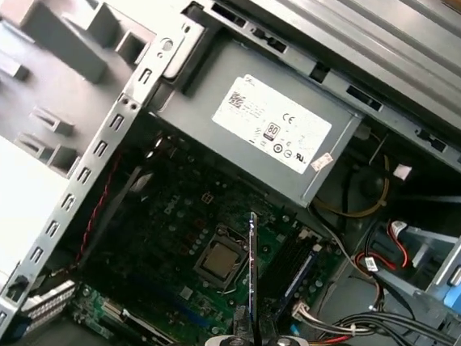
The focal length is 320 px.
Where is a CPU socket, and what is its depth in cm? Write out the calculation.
Pixel: (224, 255)
Endpoints: (209, 281), (238, 233)
Size in pixels = √((238 - 209)² + (281 - 233)²) = 56 px
True size ≈ 6.5 cm
Depth = focal length · true size / size in pixels = 320 · 6.5 / 56 = 37.1 cm
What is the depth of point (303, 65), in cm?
22.4
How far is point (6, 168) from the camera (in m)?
0.399
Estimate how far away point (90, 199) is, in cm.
23.1
